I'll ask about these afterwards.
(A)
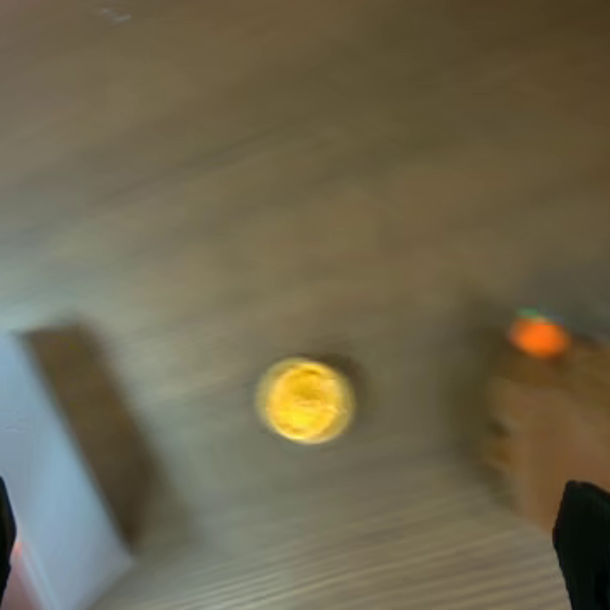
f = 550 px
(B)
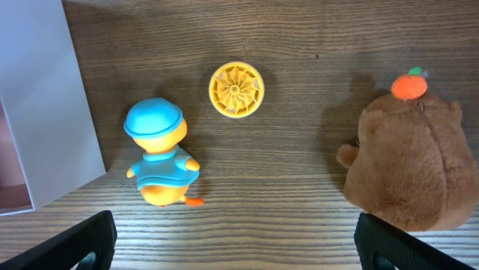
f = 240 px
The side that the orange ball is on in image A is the right.
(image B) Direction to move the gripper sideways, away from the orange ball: left.
